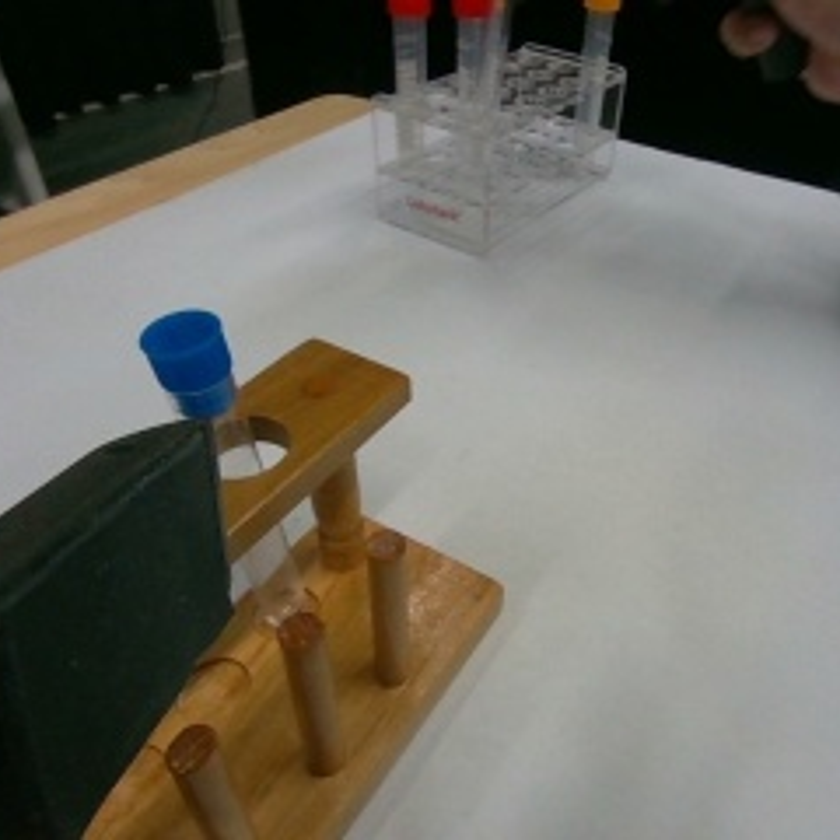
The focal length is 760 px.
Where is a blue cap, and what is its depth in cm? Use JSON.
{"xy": [183, 344], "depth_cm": 15.4}
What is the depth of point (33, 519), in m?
0.07
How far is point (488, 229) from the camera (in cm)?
43.2
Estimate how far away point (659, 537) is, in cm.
28.2
